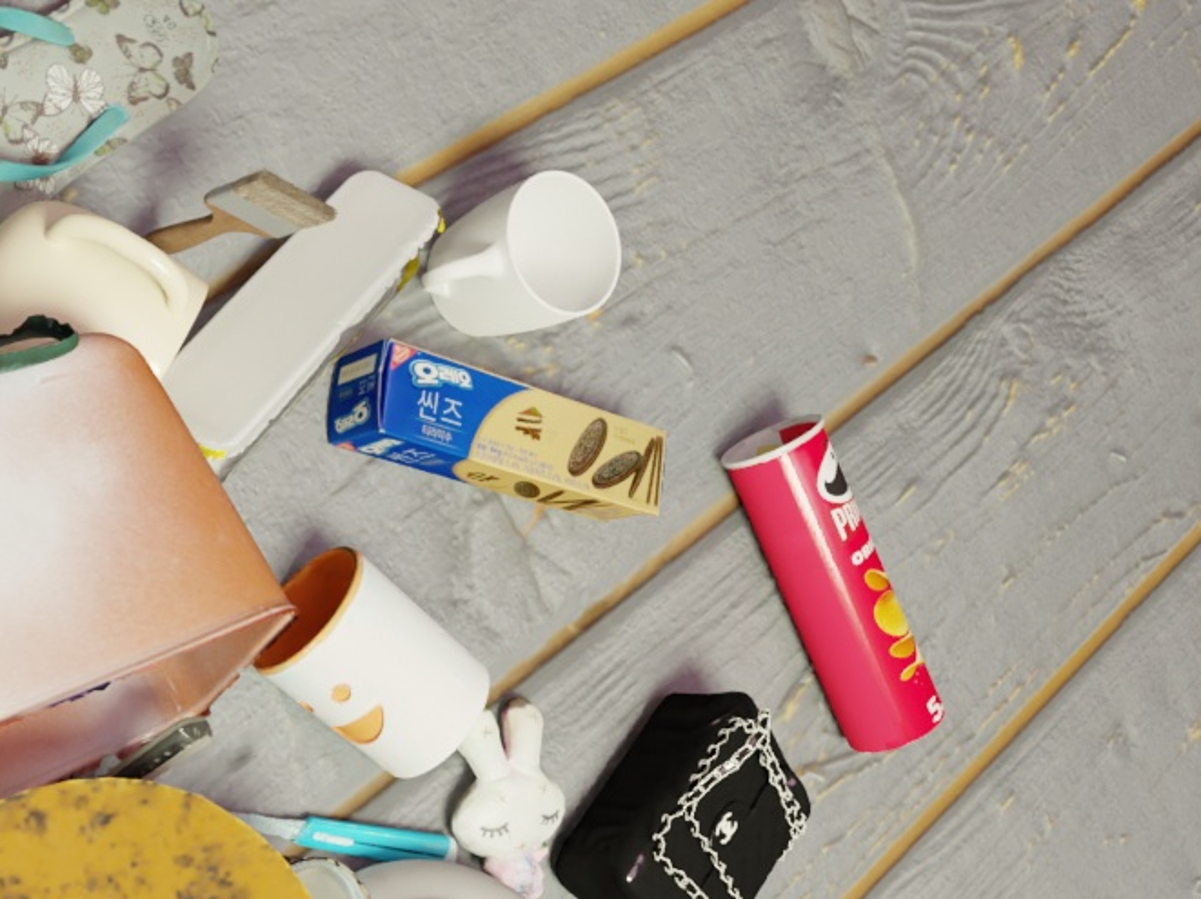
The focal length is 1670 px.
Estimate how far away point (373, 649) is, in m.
0.855
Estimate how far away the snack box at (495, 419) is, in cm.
96.7
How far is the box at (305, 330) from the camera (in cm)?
89.9
